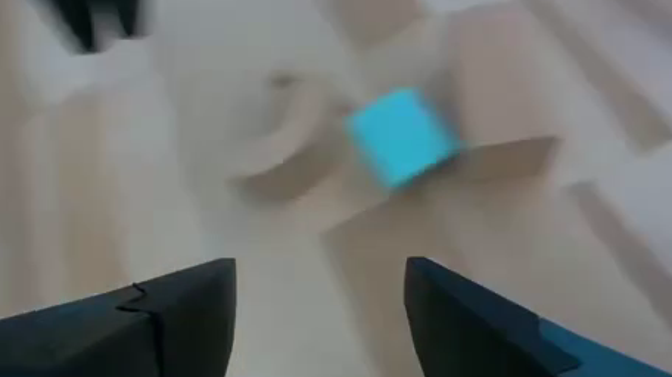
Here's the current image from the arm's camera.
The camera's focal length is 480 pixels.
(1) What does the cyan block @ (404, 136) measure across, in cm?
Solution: 3.2 cm.
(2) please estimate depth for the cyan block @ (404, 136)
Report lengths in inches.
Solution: 7.3 in.
